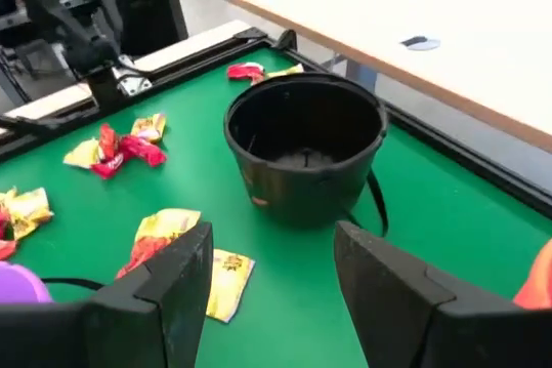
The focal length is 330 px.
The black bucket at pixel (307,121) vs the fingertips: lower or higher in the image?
higher

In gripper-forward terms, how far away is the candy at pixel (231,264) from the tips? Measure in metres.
0.240 m

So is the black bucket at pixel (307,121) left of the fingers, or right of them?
right

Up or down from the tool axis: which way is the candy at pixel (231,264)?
down

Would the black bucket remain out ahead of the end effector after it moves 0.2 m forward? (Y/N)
Y

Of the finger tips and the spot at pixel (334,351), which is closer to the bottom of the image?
the spot at pixel (334,351)

